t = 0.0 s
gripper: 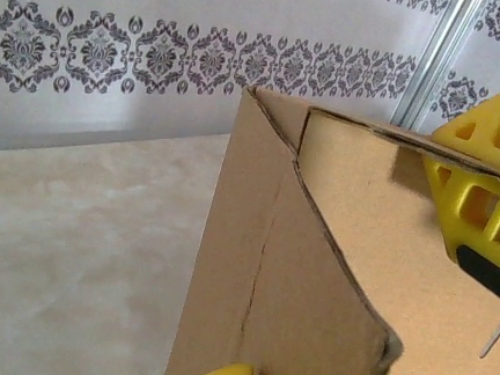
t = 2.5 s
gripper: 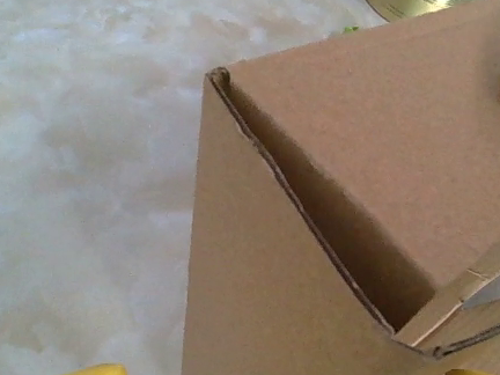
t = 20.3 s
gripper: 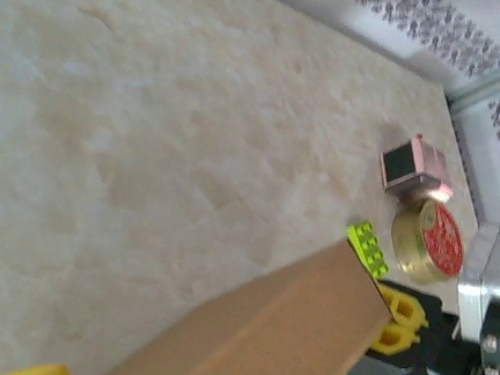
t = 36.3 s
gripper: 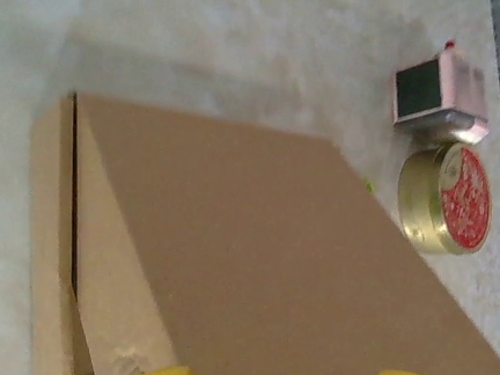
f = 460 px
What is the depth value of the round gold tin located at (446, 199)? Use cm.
36.3 centimetres.

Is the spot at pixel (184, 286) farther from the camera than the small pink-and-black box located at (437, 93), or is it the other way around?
The small pink-and-black box located at (437, 93).

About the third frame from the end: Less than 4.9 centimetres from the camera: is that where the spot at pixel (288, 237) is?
No.

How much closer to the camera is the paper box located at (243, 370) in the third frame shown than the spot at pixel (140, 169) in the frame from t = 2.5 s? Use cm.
7.6 centimetres.

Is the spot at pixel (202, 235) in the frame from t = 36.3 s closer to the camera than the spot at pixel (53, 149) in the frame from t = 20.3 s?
Yes.

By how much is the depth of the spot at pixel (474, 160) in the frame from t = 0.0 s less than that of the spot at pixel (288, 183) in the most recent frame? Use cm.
9.7 centimetres.

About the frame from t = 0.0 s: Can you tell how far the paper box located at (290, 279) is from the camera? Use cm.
8.3 centimetres.

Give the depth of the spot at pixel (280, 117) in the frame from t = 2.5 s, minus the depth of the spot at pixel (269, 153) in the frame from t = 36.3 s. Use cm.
-15.2 centimetres.

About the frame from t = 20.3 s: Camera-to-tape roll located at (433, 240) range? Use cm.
50.9 centimetres.

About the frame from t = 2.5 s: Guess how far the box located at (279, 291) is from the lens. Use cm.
7.6 centimetres.

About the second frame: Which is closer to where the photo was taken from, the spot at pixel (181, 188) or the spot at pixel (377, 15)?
The spot at pixel (181, 188).

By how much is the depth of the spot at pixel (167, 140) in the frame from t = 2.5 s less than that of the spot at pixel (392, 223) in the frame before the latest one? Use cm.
28.3 centimetres.

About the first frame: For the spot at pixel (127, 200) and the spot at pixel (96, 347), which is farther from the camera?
The spot at pixel (127, 200).

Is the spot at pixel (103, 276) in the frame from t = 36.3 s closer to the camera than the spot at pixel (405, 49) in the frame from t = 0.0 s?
Yes.

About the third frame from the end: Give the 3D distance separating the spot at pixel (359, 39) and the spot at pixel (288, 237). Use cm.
4.4 centimetres.

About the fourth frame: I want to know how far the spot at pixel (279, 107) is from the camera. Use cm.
31.2 centimetres.

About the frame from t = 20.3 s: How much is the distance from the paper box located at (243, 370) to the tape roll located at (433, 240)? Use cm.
40.7 centimetres.

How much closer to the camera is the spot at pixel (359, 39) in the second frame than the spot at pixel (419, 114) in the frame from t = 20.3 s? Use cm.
59.3 centimetres.

